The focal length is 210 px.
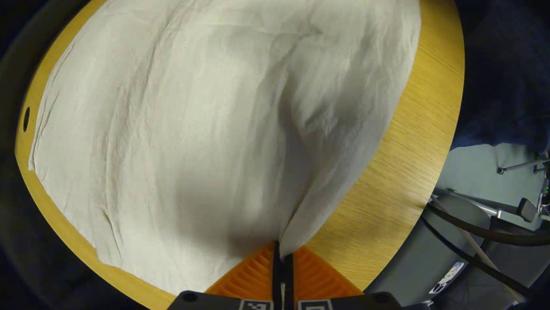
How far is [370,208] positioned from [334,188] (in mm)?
36

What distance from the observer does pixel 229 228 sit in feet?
0.432

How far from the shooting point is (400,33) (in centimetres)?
10.6

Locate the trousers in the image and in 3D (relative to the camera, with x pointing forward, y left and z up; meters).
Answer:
[221,92], at (0.120, 0.033, 0.044)

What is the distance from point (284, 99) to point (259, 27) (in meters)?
0.061

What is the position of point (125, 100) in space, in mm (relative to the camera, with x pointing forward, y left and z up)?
(122, 115, 48)

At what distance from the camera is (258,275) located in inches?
3.62

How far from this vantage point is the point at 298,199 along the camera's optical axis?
4.95 inches

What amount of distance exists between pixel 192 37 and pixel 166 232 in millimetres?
165

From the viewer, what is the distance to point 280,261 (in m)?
0.108

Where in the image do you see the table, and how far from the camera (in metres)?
(421, 117), 0.118 metres

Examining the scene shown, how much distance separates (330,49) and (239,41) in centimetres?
5.9

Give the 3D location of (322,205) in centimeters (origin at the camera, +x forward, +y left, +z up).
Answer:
(11.9, -2.8, -3.4)

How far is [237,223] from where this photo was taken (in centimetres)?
13.0

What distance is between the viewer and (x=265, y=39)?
11.4 centimetres

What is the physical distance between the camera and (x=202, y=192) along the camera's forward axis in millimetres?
128
